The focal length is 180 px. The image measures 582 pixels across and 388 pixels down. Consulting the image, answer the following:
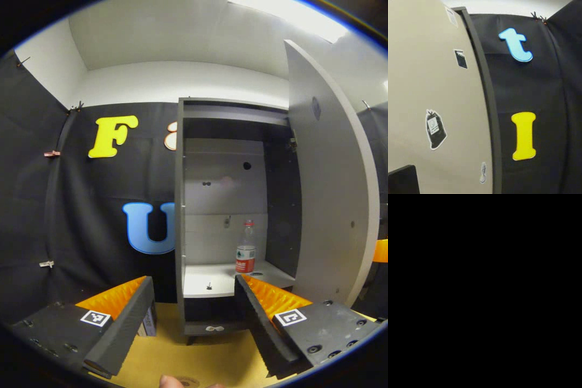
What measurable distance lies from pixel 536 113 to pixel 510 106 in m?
0.05

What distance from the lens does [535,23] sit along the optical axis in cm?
35.0

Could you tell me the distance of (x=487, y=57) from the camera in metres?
0.30

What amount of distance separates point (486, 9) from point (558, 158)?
363mm

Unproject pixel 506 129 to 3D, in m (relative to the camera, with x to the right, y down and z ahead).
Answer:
(0.036, 0.057, 0.282)

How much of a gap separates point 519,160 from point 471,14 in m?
0.31

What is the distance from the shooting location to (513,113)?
11.37 inches

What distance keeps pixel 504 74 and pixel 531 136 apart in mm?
120

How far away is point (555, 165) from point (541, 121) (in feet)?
0.31

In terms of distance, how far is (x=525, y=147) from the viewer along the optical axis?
284mm

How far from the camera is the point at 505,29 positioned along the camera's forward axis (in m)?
0.33

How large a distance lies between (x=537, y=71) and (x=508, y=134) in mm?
137

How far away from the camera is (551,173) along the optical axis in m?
0.28

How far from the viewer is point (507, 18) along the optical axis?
1.107 ft

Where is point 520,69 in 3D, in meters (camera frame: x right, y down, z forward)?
(0.065, -0.056, 0.307)

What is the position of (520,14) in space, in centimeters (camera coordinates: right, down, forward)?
(10.2, -21.1, 36.6)

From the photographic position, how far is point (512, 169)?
27.5cm

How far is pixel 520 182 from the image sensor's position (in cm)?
27.5
